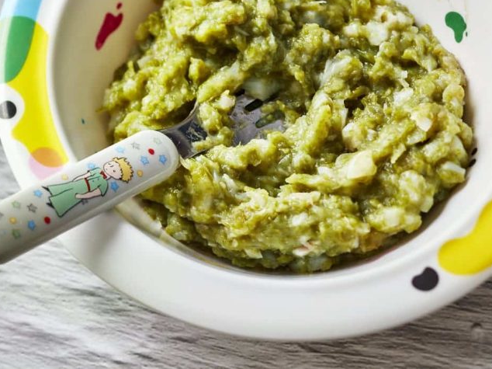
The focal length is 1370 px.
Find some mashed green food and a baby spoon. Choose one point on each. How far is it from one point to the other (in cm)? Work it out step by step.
Mashed green food: at (318, 95), depth ≈ 41.5 cm
Baby spoon: at (95, 184), depth ≈ 38.3 cm
Offset across the image ≈ 7.2 cm
Depth offset = 41.5 - 38.3 = 3.2 cm
Straight-line distance = √(offset across the image² + depth offset²) = √(7.2² + 3.2²) = 7.9 cm
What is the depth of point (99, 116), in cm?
44.3
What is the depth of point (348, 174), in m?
0.397
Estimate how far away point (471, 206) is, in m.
0.388
